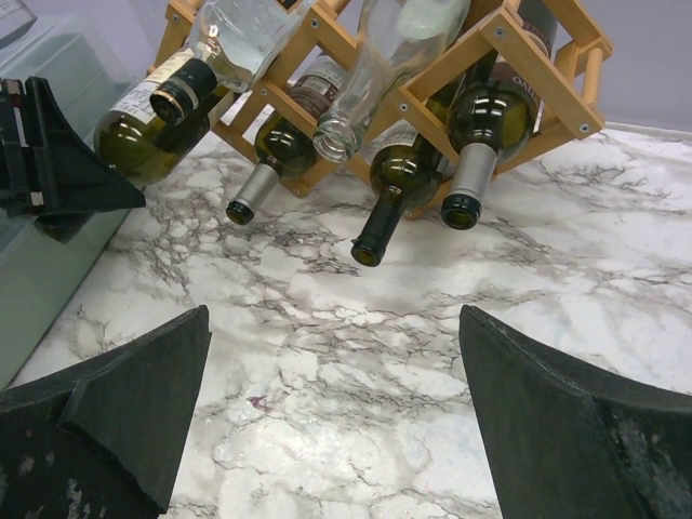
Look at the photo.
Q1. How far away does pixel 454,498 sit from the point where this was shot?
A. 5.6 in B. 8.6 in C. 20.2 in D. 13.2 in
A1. D

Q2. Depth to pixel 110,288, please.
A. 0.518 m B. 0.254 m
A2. A

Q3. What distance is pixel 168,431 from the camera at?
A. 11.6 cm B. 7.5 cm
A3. A

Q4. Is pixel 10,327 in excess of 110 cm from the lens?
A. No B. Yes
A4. A

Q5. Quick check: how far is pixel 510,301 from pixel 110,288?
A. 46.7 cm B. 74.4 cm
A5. A

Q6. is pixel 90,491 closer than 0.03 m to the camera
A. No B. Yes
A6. A

